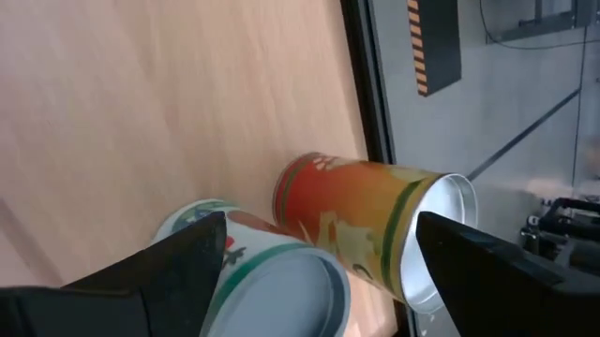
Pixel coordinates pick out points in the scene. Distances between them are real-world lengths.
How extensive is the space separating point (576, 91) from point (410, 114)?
8.540 ft

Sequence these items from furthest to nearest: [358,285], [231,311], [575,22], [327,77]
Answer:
[575,22], [358,285], [327,77], [231,311]

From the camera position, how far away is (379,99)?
0.292m

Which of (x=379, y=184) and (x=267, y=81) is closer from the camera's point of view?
(x=379, y=184)

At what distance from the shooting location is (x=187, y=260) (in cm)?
7.6

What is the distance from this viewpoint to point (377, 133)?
0.964 feet

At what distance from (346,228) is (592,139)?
4.253m

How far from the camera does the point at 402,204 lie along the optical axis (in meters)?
0.132

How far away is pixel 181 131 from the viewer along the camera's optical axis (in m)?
0.164

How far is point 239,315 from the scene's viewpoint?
11.0 centimetres

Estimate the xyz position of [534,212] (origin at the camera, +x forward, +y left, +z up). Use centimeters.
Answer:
(275.3, -217.1, -38.4)

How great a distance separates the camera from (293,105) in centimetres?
20.5

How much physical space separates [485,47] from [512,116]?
0.684 metres

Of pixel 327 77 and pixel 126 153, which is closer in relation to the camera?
pixel 126 153

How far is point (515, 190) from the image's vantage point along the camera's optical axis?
7.963ft

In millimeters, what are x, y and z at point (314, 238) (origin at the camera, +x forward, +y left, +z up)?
(171, -9, -38)

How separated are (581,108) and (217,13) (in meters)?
3.890
